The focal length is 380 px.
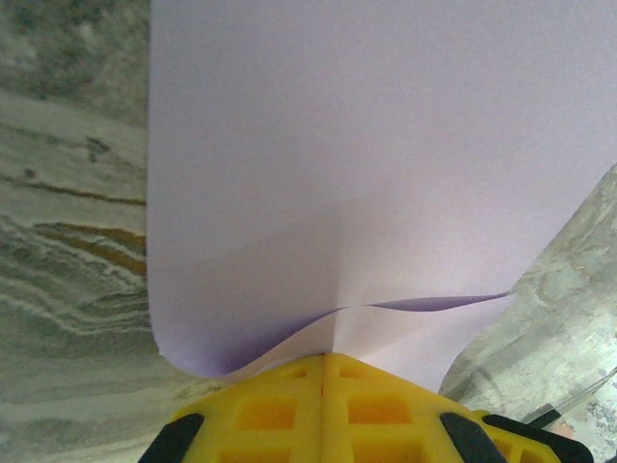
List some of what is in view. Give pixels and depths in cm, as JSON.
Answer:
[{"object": "paper", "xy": [366, 145], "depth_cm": 5.8}]

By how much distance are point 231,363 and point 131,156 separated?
48 mm

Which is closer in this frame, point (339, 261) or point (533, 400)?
point (339, 261)

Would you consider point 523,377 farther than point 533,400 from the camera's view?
No

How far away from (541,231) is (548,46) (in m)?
0.062

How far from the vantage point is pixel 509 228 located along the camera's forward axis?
100 mm

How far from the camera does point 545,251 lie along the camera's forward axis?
12.2 cm

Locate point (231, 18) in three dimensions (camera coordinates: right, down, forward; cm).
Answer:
(-0.8, -2.2, 3.9)

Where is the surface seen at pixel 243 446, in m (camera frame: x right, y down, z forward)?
(-0.011, 0.033, 0.058)

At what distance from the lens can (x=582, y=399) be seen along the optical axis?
57.3 cm

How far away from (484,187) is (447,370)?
8.8 centimetres

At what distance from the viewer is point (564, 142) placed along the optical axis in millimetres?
87

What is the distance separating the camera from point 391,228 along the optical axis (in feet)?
0.245

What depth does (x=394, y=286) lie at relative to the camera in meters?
0.089

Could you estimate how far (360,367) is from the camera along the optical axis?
80mm

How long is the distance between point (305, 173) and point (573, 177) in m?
0.083

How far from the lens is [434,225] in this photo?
0.081 m

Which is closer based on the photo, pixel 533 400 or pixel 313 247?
pixel 313 247
